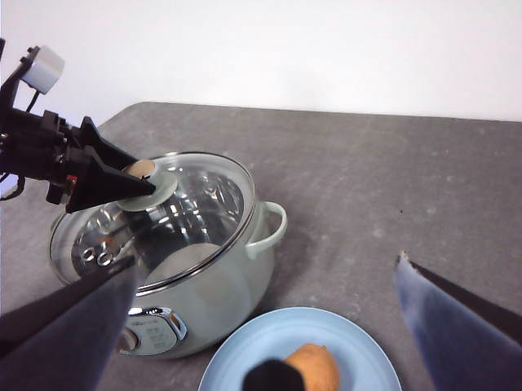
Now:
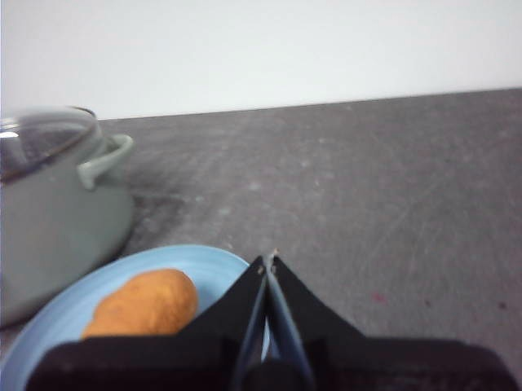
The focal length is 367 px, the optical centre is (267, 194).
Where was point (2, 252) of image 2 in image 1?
[193, 316]
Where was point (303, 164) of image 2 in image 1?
[430, 211]
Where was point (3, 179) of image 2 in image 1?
[200, 267]
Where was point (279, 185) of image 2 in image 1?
[403, 236]
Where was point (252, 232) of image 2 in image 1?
[378, 294]
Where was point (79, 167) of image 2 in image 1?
[247, 245]
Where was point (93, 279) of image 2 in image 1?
[248, 327]
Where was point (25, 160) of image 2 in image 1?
[185, 195]
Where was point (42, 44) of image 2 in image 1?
[175, 33]
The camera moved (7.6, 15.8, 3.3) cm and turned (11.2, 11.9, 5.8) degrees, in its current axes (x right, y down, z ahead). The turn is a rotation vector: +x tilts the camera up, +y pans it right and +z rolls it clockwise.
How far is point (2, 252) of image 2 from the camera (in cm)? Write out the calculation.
Same point in image 1: (193, 316)
Lens distortion: small
With the camera's turn undone = (193, 316) rotated by (-11.2, -11.9, -5.8) degrees = (116, 427)
Shift in y = 427 - 252 = 175 px
Pixels from centre = 427 - 194 = 233 px
Depth = (focal length * move down - pixels from centre * move ahead) / shift = (367 * 15.8 - 233 * 3.3) / 175 = (5798.6 - 768.9) / 175 = 5029.7 / 175 = 28.7 cm
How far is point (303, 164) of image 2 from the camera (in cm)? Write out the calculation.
Same point in image 1: (430, 211)
Lens distortion: small
With the camera's turn undone = (430, 211) rotated by (-11.2, -11.9, -5.8) degrees = (352, 269)
Shift in y = 269 - 164 = 105 px
Pixels from centre = 269 - 194 = 75 px
Depth = (focal length * move down - pixels from centre * move ahead) / shift = (367 * 15.8 - 75 * 3.3) / 105 = (5798.6 - 247.5) / 105 = 5551.1 / 105 = 52.9 cm
